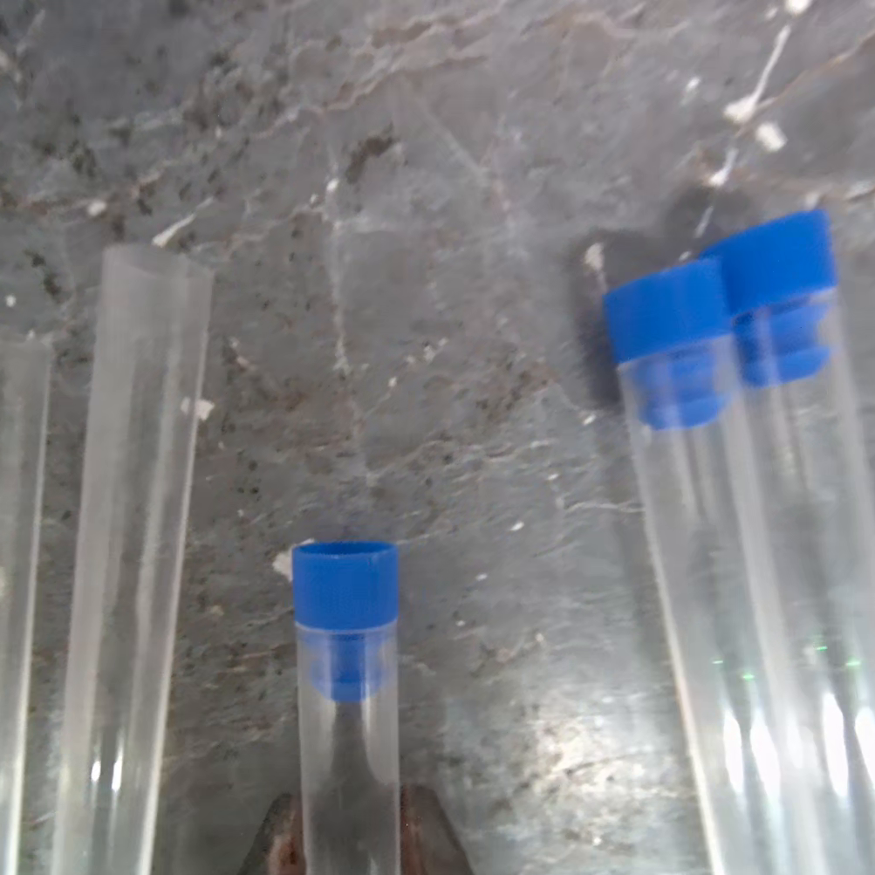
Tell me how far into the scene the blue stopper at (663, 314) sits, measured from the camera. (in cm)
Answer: That's 8.3 cm.
